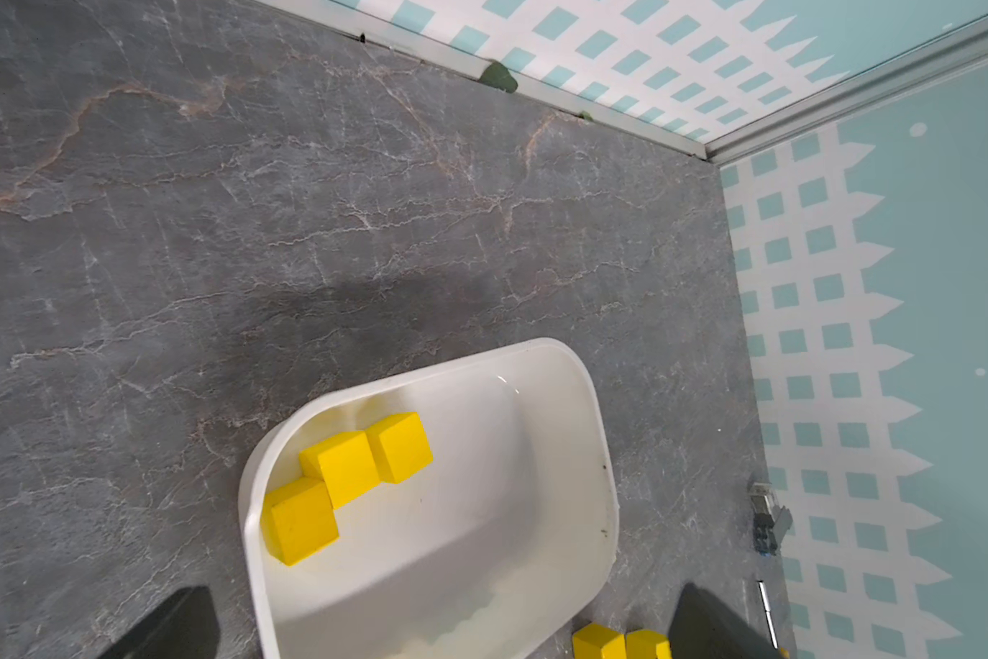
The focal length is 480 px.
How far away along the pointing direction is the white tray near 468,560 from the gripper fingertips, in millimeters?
173 millimeters.
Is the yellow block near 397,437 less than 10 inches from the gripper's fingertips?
Yes.
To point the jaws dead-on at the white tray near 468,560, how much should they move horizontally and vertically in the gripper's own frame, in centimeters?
Right 2.1 centimeters and down 18.7 centimeters.
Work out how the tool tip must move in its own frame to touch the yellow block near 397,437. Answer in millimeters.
Left 24 millimeters, down 83 millimeters and forward 166 millimeters.
